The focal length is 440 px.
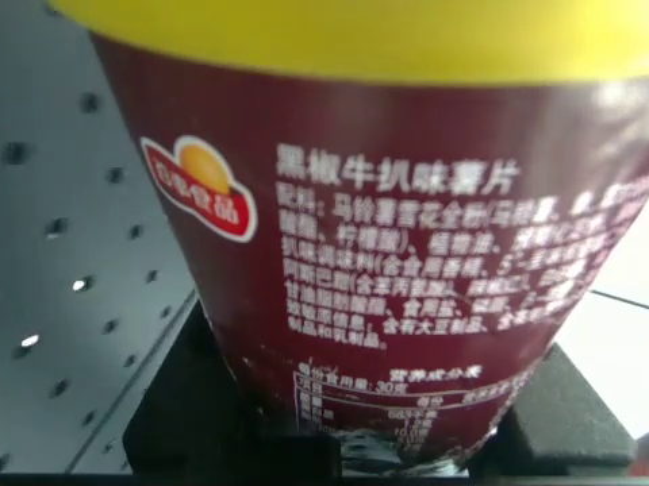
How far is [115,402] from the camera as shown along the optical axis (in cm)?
16.1

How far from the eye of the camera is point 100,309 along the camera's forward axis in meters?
0.139

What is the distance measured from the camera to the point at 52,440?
13.3cm

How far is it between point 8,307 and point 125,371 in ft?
0.212

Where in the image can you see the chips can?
[409,230]

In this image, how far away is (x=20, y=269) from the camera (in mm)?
107

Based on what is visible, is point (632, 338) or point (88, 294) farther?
point (632, 338)

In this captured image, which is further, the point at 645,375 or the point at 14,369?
the point at 645,375

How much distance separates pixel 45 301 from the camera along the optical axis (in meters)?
0.117

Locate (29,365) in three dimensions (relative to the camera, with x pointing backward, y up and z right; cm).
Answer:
(-11.6, -3.3, -8.0)

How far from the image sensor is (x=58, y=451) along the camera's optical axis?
0.451ft

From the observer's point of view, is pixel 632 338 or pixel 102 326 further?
pixel 632 338

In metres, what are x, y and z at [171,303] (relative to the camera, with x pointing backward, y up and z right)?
(-0.182, -0.025, -0.064)

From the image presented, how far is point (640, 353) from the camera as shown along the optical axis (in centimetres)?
27.4

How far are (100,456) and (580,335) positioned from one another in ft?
0.894

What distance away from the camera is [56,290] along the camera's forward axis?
0.392 feet

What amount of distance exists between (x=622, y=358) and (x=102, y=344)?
0.940 feet

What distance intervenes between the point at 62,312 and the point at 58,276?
0.011m
